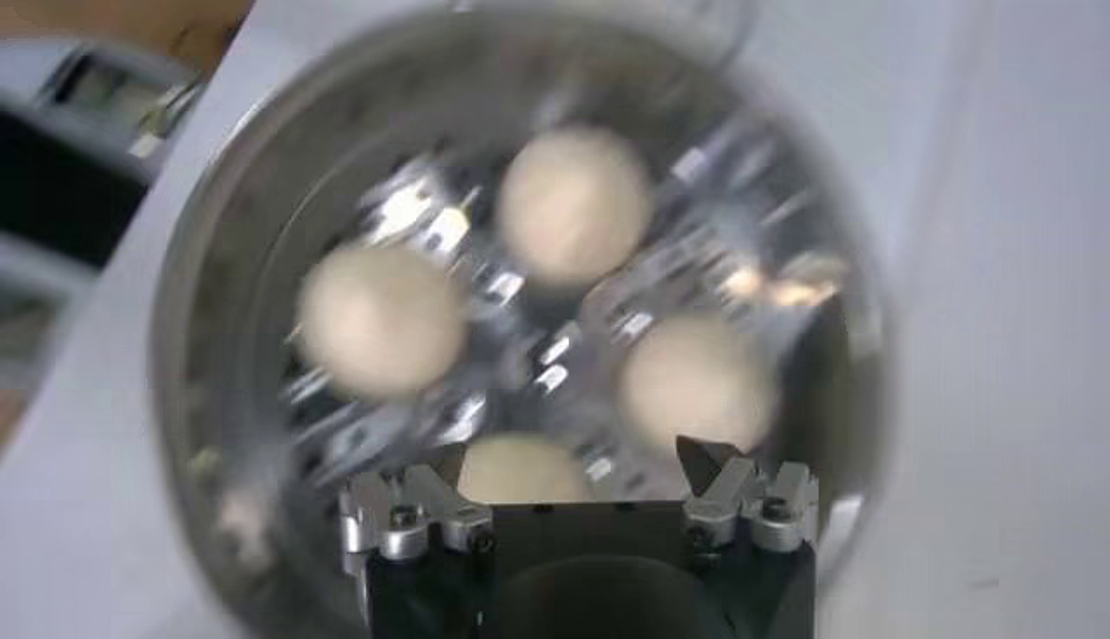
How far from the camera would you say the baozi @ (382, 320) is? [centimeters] About 25 centimeters.
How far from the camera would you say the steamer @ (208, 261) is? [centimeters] About 23 centimeters.
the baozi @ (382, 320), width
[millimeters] Around 74 millimeters across.
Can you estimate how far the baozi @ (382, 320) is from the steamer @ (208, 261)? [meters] Approximately 0.07 meters.
